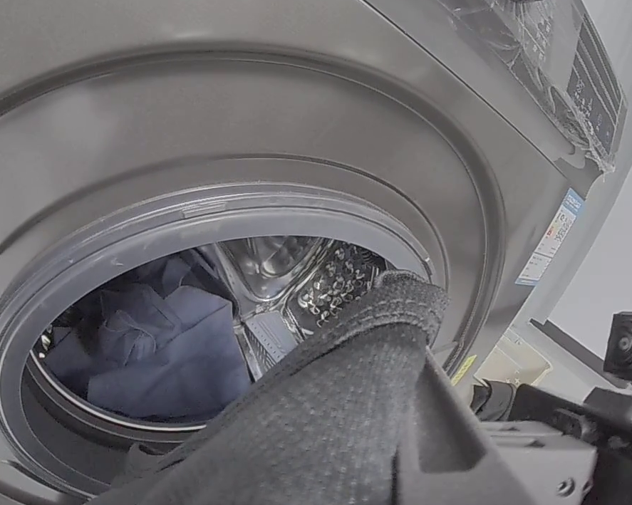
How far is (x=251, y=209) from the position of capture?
175 mm

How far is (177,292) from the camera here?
1.793ft

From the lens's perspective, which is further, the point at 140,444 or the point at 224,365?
the point at 224,365

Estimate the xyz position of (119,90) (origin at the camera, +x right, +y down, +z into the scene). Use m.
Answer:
(-0.078, -0.057, 0.126)

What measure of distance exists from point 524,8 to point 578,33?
8.9 cm

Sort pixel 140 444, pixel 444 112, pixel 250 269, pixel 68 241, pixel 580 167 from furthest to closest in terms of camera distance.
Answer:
pixel 250 269 > pixel 140 444 > pixel 580 167 > pixel 444 112 > pixel 68 241

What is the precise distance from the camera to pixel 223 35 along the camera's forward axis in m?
0.119

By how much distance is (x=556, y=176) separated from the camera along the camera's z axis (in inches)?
10.71

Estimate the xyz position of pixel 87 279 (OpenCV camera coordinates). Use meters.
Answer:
(-0.102, 0.017, 0.161)

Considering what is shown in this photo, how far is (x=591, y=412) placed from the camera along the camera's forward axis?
0.364 feet

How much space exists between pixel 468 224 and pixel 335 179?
12.6 centimetres

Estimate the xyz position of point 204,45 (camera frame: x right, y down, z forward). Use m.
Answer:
(-0.043, -0.072, 0.119)

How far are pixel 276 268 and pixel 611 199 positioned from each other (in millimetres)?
2308

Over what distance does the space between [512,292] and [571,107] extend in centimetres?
19.4

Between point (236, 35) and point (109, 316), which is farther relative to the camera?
point (109, 316)

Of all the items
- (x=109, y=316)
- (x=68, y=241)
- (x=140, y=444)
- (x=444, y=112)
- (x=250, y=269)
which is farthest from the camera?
(x=250, y=269)

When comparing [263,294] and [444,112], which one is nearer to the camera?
[444,112]

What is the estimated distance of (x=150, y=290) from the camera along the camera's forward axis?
531mm

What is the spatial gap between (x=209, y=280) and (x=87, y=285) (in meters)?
0.404

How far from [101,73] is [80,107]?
1.7 cm

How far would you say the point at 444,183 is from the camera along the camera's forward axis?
0.230 m

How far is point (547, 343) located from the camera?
2195 millimetres

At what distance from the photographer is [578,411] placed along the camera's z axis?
11.7 cm
